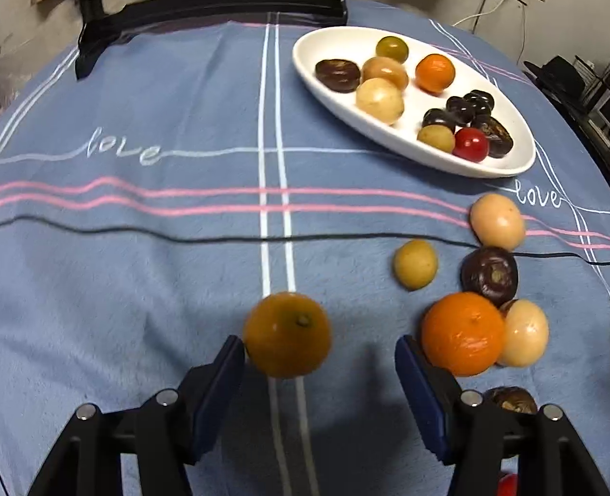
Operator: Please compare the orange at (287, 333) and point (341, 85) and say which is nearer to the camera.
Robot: The orange at (287, 333), I think.
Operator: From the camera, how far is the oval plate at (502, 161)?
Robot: Estimated at 22.1 centimeters.
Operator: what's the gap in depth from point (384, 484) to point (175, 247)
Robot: 4.9 centimeters more distance.
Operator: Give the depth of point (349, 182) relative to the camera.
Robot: It's 19.3 centimeters away.
